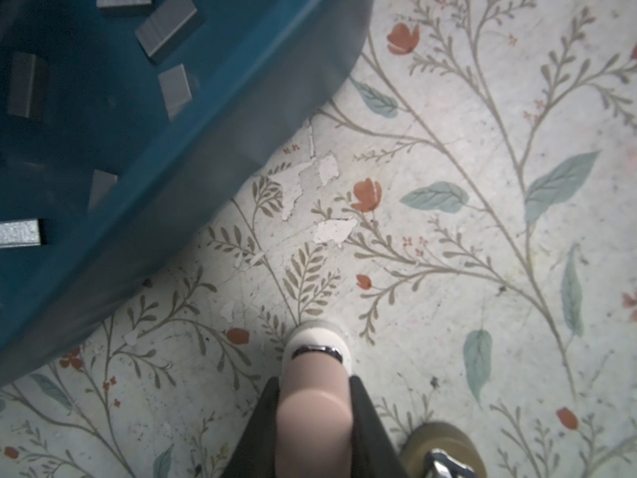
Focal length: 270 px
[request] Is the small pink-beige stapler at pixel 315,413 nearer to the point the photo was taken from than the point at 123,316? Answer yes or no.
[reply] Yes
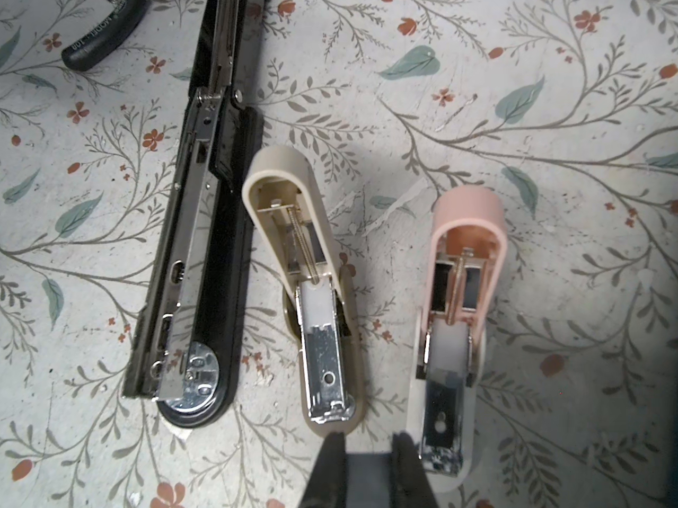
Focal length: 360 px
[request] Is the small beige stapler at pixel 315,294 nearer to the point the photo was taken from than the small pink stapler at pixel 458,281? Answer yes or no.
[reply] No
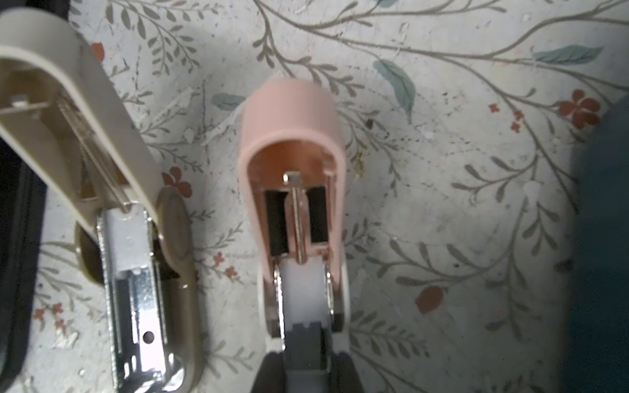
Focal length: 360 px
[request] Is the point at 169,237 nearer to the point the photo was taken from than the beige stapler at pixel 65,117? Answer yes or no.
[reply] No
